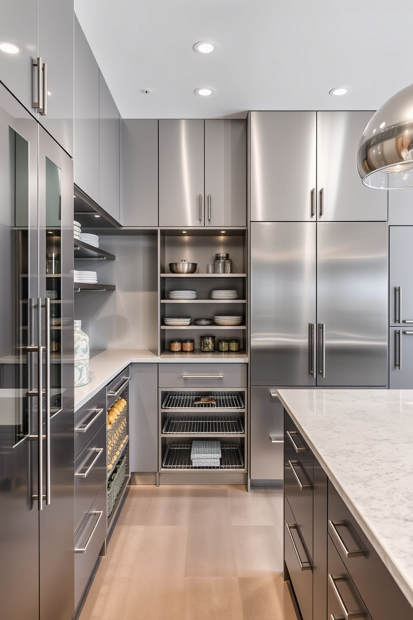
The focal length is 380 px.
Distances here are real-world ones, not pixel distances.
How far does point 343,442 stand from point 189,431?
1.99 metres

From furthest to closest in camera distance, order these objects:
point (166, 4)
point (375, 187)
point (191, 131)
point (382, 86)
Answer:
point (191, 131) > point (382, 86) > point (166, 4) > point (375, 187)

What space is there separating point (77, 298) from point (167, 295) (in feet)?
2.59

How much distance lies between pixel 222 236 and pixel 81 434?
2065 mm

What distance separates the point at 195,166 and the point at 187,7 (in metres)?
1.19

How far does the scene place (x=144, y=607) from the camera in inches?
67.2

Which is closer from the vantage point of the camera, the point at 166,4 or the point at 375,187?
the point at 375,187

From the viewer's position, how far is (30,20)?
1.13m

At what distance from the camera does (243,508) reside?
8.31ft

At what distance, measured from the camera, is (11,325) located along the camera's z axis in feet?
3.38

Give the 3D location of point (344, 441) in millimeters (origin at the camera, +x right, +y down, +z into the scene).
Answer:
(431, 410, 1177)

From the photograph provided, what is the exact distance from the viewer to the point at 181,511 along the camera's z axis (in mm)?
2492

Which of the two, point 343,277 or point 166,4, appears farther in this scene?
point 343,277

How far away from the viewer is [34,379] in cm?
116

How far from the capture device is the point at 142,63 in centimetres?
218

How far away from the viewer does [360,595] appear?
885 mm

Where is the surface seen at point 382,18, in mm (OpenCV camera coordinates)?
(851, -1404, 1819)

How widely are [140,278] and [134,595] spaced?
2244mm

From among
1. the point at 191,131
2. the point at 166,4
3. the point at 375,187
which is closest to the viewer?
the point at 375,187

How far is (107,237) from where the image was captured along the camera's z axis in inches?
129

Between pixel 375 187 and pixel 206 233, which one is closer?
pixel 375 187

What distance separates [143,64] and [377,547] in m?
2.49

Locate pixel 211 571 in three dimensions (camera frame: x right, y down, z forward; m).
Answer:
(0.02, 1.34, 1.93)
